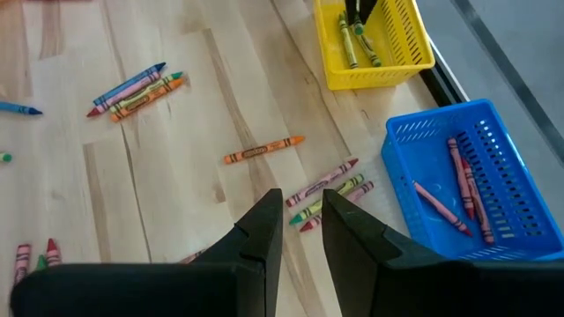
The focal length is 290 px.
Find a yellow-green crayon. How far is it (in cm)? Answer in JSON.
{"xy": [312, 210], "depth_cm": 29.1}
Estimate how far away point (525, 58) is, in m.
1.408
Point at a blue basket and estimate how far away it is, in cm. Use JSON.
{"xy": [416, 154], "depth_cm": 31.8}
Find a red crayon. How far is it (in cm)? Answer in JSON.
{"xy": [24, 247], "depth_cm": 27.1}
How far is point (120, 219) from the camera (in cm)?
28.7
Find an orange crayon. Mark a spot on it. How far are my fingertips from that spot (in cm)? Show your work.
Where the fingertips would meet: pixel (308, 205), depth ~ 10.9 cm
Orange crayon: pixel (163, 89), depth ~ 33.0 cm
Forward = object depth - fingertip depth = 33.0 - 10.9 = 22.1 cm
Right of the fingertips ~ -14.5 cm
Down from the fingertips ~ -9.6 cm
Straight-line distance = sqrt(forward**2 + right**2 + down**2) = sqrt(22.1**2 + (-14.5)**2 + (-9.6)**2) = 28.1 cm
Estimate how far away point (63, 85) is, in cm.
33.3
